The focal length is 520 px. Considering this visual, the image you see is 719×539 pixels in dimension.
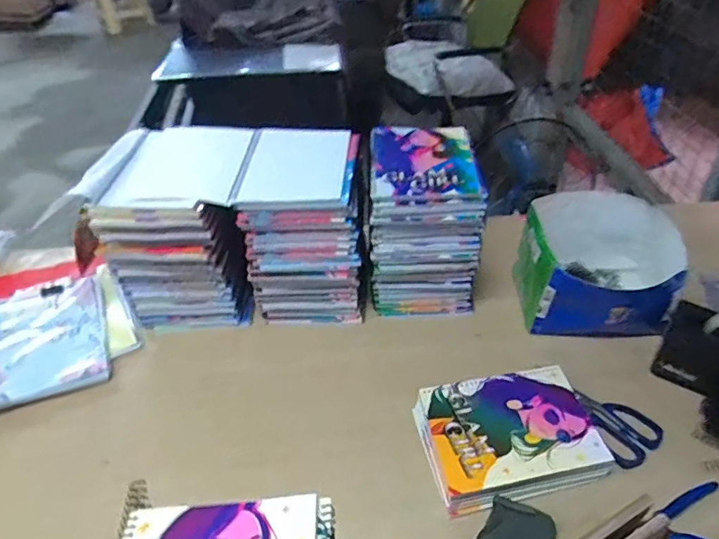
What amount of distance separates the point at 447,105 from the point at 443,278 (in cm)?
204.5

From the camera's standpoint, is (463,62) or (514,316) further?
(463,62)

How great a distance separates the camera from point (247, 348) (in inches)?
33.26

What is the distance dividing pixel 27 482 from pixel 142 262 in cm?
31.0

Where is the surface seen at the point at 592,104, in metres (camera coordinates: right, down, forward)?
(0.903, -0.638, 1.948)

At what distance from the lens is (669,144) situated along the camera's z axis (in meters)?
1.525

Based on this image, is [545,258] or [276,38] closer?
[545,258]

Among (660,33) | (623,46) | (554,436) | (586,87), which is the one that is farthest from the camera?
(586,87)

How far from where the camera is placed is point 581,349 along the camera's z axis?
782 millimetres

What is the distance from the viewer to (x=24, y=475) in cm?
68.0

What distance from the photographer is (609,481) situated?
2.028 ft

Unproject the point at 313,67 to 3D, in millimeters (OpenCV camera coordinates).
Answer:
(-213, -953, 2466)

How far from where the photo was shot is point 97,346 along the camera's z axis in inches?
32.36

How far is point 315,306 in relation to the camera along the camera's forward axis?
82.9 cm

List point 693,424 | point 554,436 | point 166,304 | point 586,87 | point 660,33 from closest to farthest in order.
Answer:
point 554,436, point 693,424, point 166,304, point 660,33, point 586,87

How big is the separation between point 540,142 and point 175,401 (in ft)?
5.293

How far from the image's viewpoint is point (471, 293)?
33.48 inches

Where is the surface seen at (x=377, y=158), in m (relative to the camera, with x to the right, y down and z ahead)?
(0.028, -0.170, 0.789)

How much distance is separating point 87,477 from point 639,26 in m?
1.861

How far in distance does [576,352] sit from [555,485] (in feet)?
0.836

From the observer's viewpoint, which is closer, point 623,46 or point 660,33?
point 660,33

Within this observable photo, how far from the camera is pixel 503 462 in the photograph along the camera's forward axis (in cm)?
60.3

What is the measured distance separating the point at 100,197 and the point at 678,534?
2.694ft
